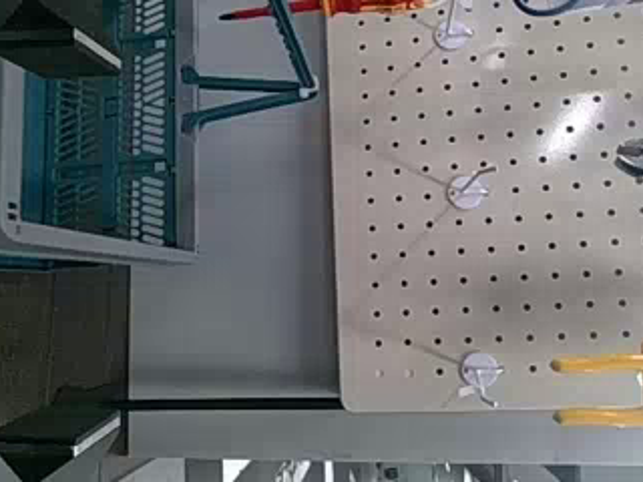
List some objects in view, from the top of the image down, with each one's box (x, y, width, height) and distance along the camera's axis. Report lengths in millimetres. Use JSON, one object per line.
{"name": "teal plastic basket", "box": [22, 0, 155, 247], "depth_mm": 394}
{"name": "white hook", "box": [434, 0, 40, 50], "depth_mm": 461}
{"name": "white hook", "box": [458, 351, 46, 57], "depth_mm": 414}

